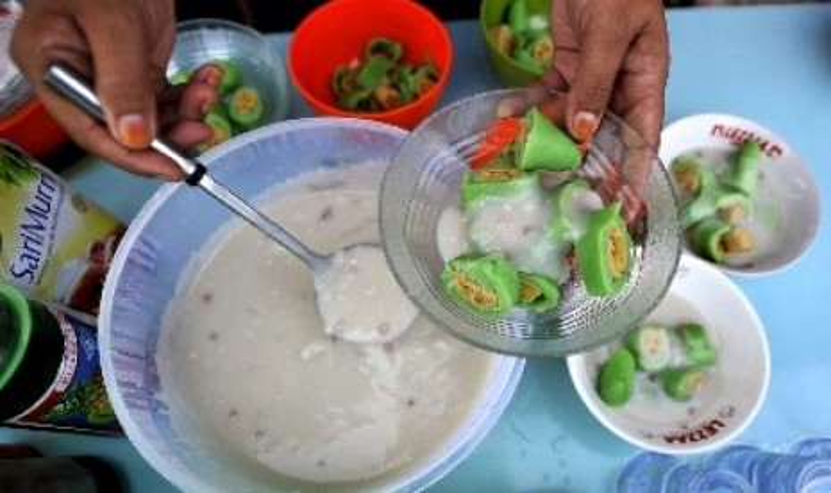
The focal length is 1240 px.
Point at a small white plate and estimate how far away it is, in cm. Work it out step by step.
Location: (721, 384)
Opposite edges: (631, 442), (747, 300)
Span in the image = √((747 - 631)² + (442 - 300)²) = 183 px
True span ≈ 12.3 cm
Depth = focal length × true span / span in the image = 1240 × 12.3 / 183 = 83.3 cm
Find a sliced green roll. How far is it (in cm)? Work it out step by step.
Location: (604, 252)
Opposite edges: (601, 295), (608, 206)
Span in the image = √((608 - 601)² + (295 - 206)²) = 89 px
True span ≈ 5.4 cm
Depth = focal length × true span / span in the image = 1240 × 5.4 / 89 = 75.2 cm
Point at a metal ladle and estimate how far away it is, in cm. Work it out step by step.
Location: (324, 268)
Opposite edges: (49, 68), (406, 329)
Span in the image = √((406 - 49)² + (329 - 68)²) = 442 px
True span ≈ 29.7 cm
Depth = focal length × true span / span in the image = 1240 × 29.7 / 442 = 83.3 cm
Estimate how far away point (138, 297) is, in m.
0.81
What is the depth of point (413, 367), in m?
0.82
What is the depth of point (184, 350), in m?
0.84
